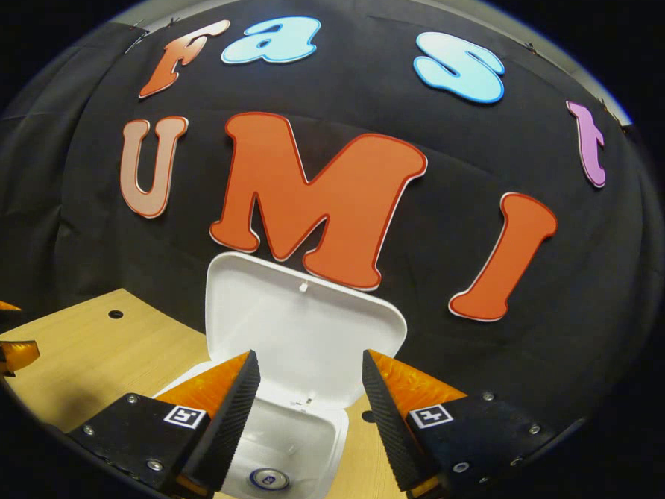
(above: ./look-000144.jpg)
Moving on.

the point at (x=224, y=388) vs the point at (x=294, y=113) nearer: the point at (x=224, y=388)
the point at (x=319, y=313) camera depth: 18.5 cm
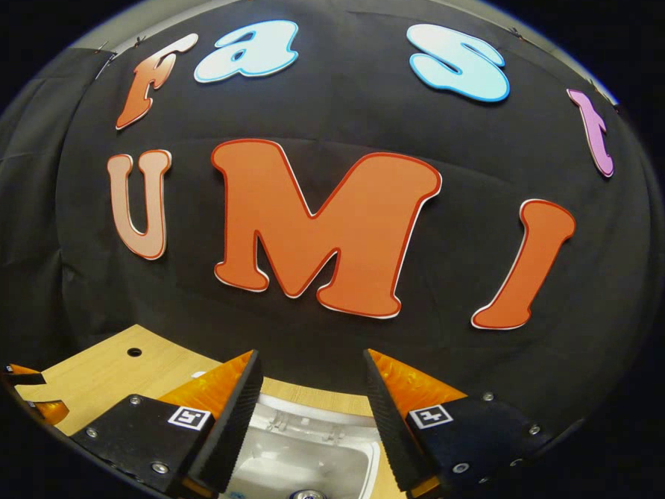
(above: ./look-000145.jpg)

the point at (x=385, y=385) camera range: 9.7 cm
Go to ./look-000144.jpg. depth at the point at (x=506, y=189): 31.5 cm
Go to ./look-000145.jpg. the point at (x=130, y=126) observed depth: 31.1 cm
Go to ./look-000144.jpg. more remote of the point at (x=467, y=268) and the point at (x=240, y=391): the point at (x=467, y=268)
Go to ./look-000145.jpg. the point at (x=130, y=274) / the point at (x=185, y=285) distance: 24.2 cm
